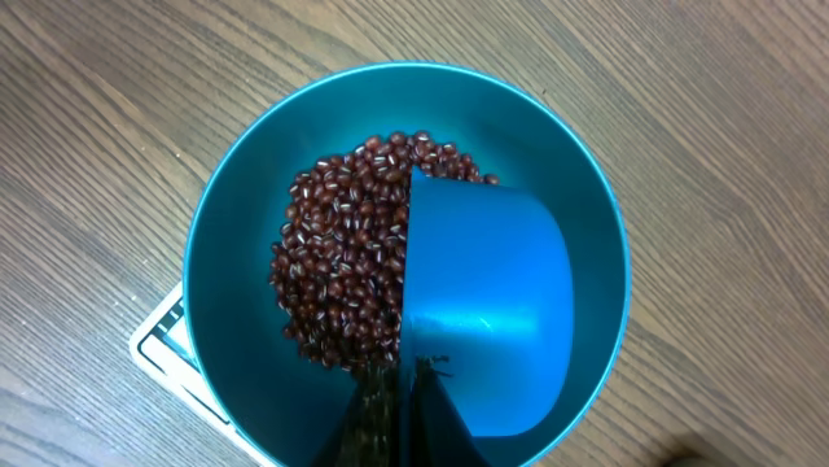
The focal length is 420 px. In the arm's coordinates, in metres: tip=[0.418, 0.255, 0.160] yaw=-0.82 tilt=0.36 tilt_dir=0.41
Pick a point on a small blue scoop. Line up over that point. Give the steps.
Small blue scoop: at (487, 287)
Going straight down, the gripper lands at: (384, 287)
Error right in the picture ≈ 0.020 m
Error up in the picture ≈ 0.021 m
Picture right, in the arm's axes = (cos(yaw), sin(yaw)) = (cos(-0.82), sin(-0.82)) = (0.682, -0.731)
Picture up, in the arm's axes = (-sin(yaw), cos(yaw)) = (0.731, 0.682)
Move = error right × picture right + error up × picture up = 0.020 × (0.682, -0.731) + 0.021 × (0.731, 0.682) = (0.029, 0.000) m
New position = tip + move = (0.418, 0.255) + (0.029, 0.000) = (0.447, 0.255) m
Length of the move = √(0.029² + 0.000²) = 0.029 m
Lined up before the move (within 0.02 m)? 0.029 ≥ 0.02, so no
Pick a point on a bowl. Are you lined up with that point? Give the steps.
Bowl: at (283, 397)
Going straight down, the gripper lands at: (384, 287)
Error right in the picture ≈ -0.044 m
Error up in the picture ≈ -0.045 m
Picture right, in the arm's axes = (cos(yaw), sin(yaw)) = (cos(-0.82), sin(-0.82)) = (0.682, -0.731)
Picture up, in the arm's axes = (-sin(yaw), cos(yaw)) = (0.731, 0.682)
Move = error right × picture right + error up × picture up = -0.044 × (0.682, -0.731) + (-0.045) × (0.731, 0.682) = (-0.063, 0.001) m
New position = tip + move = (0.418, 0.255) + (-0.063, 0.001) = (0.355, 0.256) m
Length of the move = √((-0.063)² + 0.001²) = 0.063 m
Lined up (within 0.02 m)? 0.063 ≥ 0.02, so no
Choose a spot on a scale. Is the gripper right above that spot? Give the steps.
Scale: at (159, 341)
Going straight down, the gripper lands at: (384, 287)
Error right in the picture ≈ -0.122 m
Error up in the picture ≈ -0.038 m
Picture right, in the arm's axes = (cos(yaw), sin(yaw)) = (cos(-0.82), sin(-0.82)) = (0.682, -0.731)
Picture up, in the arm's axes = (-sin(yaw), cos(yaw)) = (0.731, 0.682)
Move = error right × picture right + error up × picture up = -0.122 × (0.682, -0.731) + (-0.038) × (0.731, 0.682) = (-0.111, 0.063) m
New position = tip + move = (0.418, 0.255) + (-0.111, 0.063) = (0.307, 0.318) m
Length of the move = √((-0.111)² + 0.063²) = 0.128 m
Lined up (within 0.02 m)? 0.128 ≥ 0.02, so no
